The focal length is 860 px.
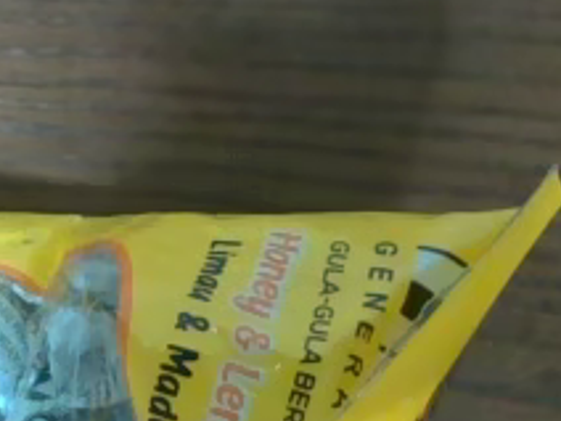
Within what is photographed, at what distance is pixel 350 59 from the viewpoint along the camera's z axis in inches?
7.09

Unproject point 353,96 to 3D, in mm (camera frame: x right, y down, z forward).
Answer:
(14, -22, 179)

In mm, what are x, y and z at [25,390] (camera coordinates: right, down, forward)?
(-41, 29, 133)

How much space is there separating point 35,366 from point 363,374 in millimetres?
52

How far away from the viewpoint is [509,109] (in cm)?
18.3

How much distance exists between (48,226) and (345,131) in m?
0.062

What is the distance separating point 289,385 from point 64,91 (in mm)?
80

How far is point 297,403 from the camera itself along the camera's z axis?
13.0cm

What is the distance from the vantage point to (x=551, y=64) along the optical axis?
184 millimetres

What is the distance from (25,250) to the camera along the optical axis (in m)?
0.147

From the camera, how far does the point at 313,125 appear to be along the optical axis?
7.00 inches

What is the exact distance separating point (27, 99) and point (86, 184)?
21 millimetres

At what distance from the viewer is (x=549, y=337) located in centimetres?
17.9

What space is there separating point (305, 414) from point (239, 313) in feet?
0.061

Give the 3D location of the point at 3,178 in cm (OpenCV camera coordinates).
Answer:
(-5.6, -0.7, 17.0)

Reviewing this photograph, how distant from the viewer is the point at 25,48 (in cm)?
17.3

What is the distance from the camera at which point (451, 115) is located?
181mm
